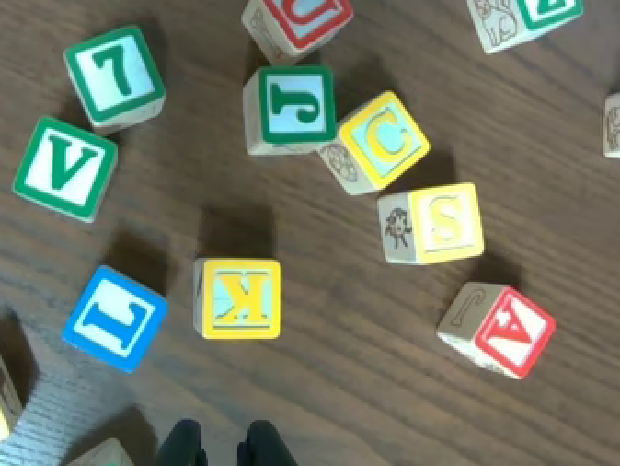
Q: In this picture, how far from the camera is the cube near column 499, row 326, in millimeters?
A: ~260 millimeters
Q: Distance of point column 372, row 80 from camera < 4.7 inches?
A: No
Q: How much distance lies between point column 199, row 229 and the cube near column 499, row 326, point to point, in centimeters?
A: ~13.1 centimeters
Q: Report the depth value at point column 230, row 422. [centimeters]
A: ~25.4 centimeters
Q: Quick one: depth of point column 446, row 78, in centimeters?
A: ~28.9 centimeters
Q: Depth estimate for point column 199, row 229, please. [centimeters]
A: ~25.2 centimeters
